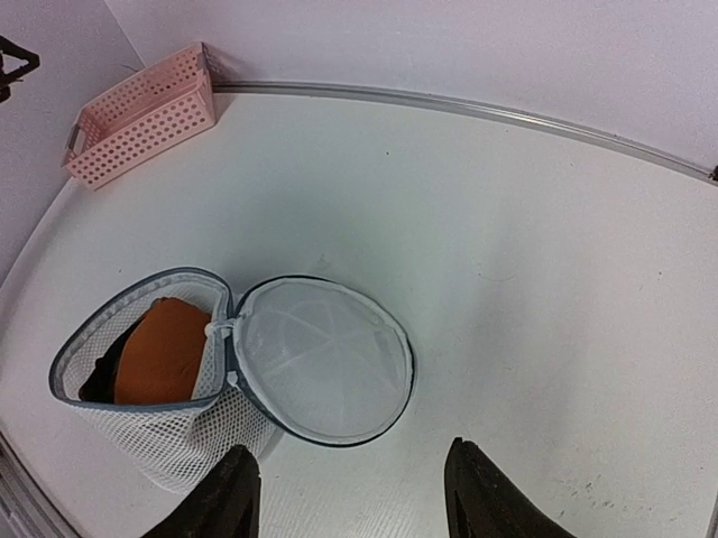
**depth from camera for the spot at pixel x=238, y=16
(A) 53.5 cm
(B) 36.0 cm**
A

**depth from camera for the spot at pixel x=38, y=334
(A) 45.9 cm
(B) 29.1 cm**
A

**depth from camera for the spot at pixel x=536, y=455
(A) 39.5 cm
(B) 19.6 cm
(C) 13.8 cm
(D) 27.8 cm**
D

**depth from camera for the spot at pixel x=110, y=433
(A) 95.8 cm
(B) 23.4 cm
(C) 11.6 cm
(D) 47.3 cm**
B

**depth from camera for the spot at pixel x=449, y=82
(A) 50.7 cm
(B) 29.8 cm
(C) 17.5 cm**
A

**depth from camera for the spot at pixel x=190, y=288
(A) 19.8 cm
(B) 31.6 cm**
B

